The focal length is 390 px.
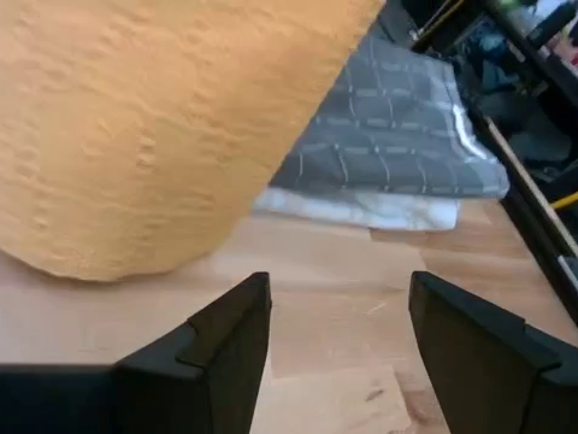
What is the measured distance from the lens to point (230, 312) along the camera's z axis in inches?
3.04

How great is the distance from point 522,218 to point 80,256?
43.9 cm

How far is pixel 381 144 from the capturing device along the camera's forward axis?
0.274 metres

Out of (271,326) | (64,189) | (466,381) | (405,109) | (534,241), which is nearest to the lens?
(466,381)

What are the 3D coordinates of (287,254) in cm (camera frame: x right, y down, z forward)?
(-0.1, 2.3, 23.6)

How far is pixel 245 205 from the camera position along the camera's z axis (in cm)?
17.3

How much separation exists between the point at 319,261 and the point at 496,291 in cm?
19.0

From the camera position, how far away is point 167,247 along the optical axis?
17.0cm

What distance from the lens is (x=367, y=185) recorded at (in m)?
0.260

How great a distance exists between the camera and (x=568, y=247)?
17.29 inches

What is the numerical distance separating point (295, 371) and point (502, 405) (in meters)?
0.143

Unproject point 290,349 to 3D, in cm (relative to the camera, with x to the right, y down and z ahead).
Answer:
(0.1, 6.8, 20.0)

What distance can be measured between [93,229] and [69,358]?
0.162 ft

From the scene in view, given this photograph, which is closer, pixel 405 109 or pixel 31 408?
pixel 31 408

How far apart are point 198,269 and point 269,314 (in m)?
0.108

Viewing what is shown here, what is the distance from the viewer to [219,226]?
17.6 cm

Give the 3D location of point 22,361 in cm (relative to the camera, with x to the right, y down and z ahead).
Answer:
(-9.5, 5.1, 13.8)

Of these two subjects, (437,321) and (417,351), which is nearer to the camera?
(437,321)

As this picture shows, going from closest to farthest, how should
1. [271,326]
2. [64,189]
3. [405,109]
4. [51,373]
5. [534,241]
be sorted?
[51,373]
[64,189]
[271,326]
[405,109]
[534,241]

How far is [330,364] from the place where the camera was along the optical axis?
0.206m

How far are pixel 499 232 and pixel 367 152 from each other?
0.735 ft

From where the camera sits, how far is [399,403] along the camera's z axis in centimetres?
21.7
